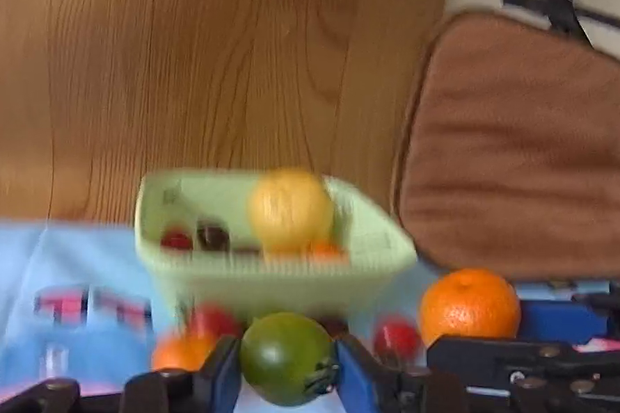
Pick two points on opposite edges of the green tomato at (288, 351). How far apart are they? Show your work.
Actual span ≈ 2.7 cm
Opposite edges: (288, 313), (288, 407)
Span in the image = 407 - 313 = 94 px
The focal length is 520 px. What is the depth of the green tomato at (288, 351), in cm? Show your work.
Distance from the camera = focal length * actual span / span in the image = 520 * 2.7 / 94 = 14.9 cm
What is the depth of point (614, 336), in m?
0.187
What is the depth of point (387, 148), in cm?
51.3
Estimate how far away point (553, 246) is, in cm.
47.5
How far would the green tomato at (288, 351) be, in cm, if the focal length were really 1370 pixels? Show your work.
Distance from the camera = focal length * actual span / span in the image = 1370 * 2.7 / 94 = 39.4 cm
